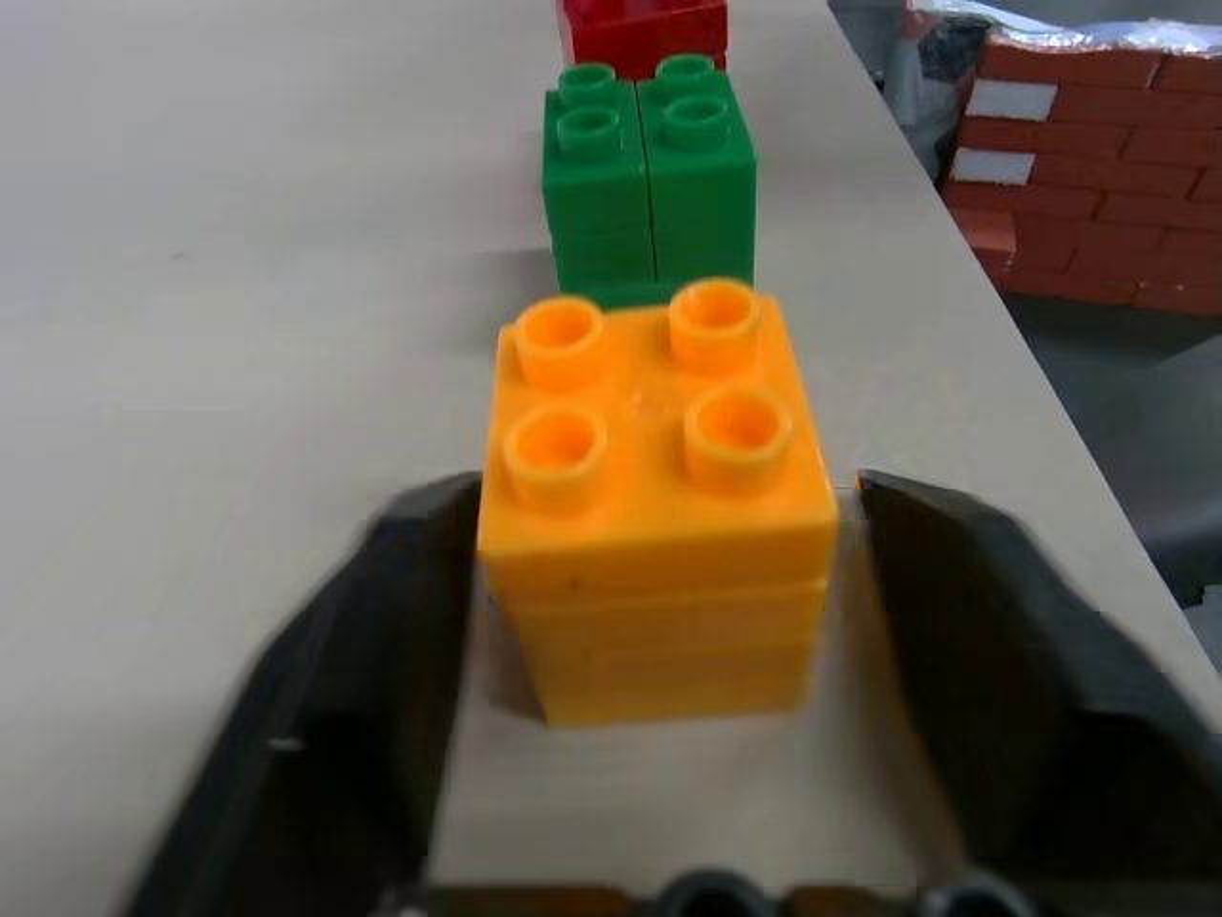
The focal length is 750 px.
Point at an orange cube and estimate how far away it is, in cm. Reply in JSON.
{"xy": [659, 497], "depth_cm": 6.8}
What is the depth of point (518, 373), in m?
0.085
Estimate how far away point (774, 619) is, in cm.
7.2
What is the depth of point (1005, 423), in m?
0.115
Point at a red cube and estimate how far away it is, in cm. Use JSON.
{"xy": [640, 29], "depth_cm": 13.8}
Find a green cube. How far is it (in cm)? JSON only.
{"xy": [657, 169], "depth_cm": 10.4}
